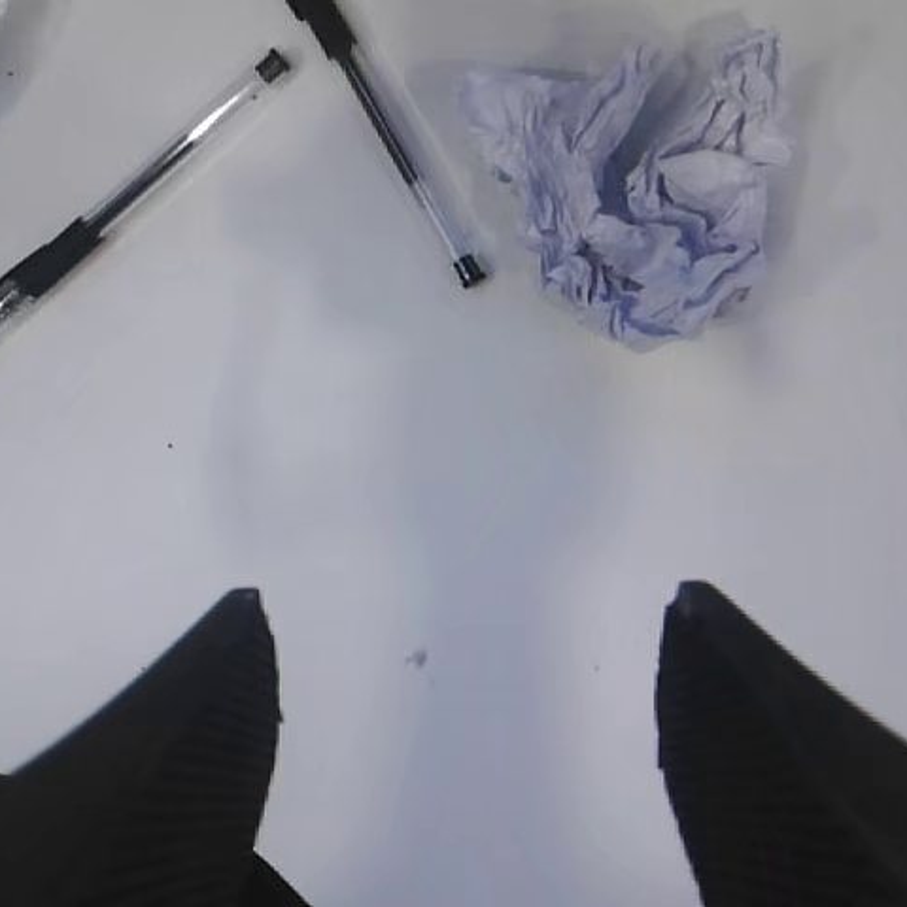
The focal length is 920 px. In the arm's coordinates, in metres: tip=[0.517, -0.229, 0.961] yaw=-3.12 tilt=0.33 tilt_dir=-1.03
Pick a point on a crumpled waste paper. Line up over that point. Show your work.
Crumpled waste paper: pixel (645, 180)
Where the gripper would land: (540, 422)
Offset right in the picture ≈ 0.030 m
Offset up in the picture ≈ 0.071 m
Picture right, in the arm's axes = (cos(yaw), sin(yaw)) = (cos(-3.12), sin(-3.12)) = (-1.000, -0.022)
Picture up, in the arm's axes = (-sin(yaw), cos(yaw)) = (0.022, -1.000)
Move = offset right * picture right + offset up * picture up = 0.030 * (-1.000, -0.022) + 0.071 * (0.022, -1.000) = (-0.028, -0.072) m
Target = tip + move = (0.517, -0.229) + (-0.028, -0.072) = (0.489, -0.301) m
Distance to move = sqrt((-0.028)^2 + (-0.072)^2) = 0.077 m
Lined up already (within 0.02 m)? 0.077 >= 0.02, so no
